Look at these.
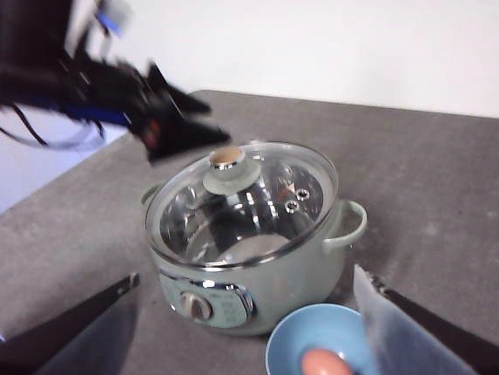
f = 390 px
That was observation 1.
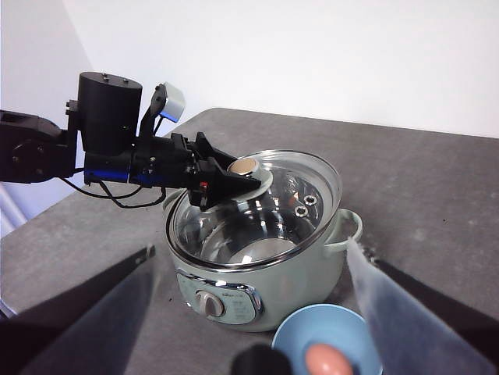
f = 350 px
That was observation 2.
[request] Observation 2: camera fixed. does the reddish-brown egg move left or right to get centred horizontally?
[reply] left
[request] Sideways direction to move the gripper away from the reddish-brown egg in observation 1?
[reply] left
